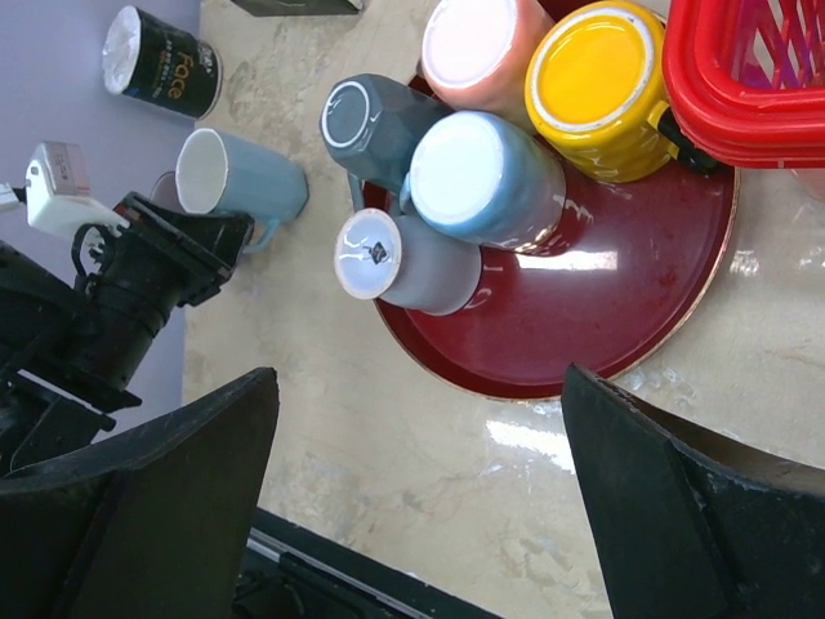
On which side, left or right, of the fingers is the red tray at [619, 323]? Right.
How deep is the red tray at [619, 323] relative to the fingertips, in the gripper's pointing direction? 0.144 metres.
